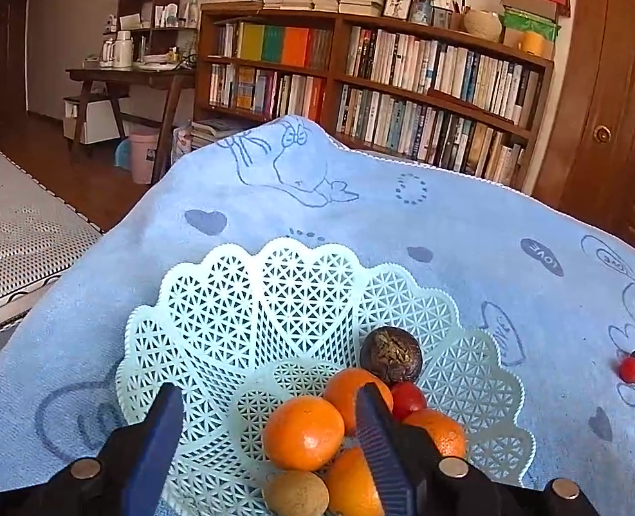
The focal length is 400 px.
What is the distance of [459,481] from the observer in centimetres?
6.9

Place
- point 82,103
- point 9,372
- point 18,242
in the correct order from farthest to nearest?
point 82,103, point 18,242, point 9,372

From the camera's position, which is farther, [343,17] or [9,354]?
[343,17]

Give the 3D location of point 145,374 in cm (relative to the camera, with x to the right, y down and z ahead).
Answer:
(-7.8, 5.3, 16.4)

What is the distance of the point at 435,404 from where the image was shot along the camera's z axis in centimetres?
23.1

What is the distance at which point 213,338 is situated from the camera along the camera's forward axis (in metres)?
0.224

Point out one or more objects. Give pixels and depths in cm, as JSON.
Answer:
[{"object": "basket", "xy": [206, 322], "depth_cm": 22.4}, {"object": "bookshelf", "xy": [374, 78], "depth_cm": 147.6}, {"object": "dark wrinkled fruit", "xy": [391, 354], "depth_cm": 23.6}, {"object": "blue towel", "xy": [335, 206], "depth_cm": 47.2}, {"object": "small red tomato", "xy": [407, 399], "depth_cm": 21.3}, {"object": "brown round fruit", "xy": [296, 497], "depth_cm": 14.7}]

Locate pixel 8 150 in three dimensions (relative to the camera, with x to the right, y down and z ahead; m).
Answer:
(-2.721, -1.055, 2.672)

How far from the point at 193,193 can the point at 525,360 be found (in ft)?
1.044

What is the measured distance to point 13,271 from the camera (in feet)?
2.571

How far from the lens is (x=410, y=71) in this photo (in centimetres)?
138.4

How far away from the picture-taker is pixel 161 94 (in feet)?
8.187

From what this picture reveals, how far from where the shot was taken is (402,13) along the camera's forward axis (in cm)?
128.0

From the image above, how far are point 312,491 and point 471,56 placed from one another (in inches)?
58.25

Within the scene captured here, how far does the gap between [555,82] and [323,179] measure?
1.308 meters

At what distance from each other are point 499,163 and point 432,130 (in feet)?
0.937

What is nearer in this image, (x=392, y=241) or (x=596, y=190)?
(x=392, y=241)

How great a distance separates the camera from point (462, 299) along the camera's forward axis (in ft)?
1.157
